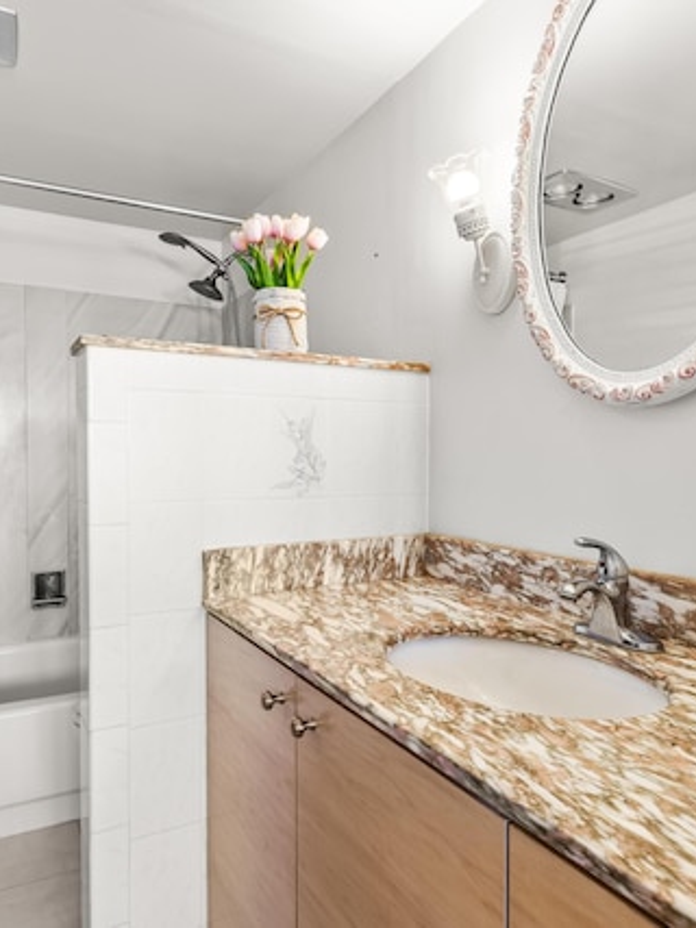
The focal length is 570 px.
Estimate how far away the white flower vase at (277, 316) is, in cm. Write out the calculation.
Edges: (281, 287), (281, 352)
Actual span ≈ 16.5 cm
Apparent span = 352 − 287 = 65 px
Depth = focal length × actual span / apparent span = 570 × 16.5 / 65 = 144.7 cm
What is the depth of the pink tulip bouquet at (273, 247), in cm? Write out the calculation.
Edges: (230, 241), (327, 241)
Actual span ≈ 25.2 cm
Apparent span = 327 − 230 = 97 px
Depth = focal length × actual span / apparent span = 570 × 25.2 / 97 = 148.1 cm
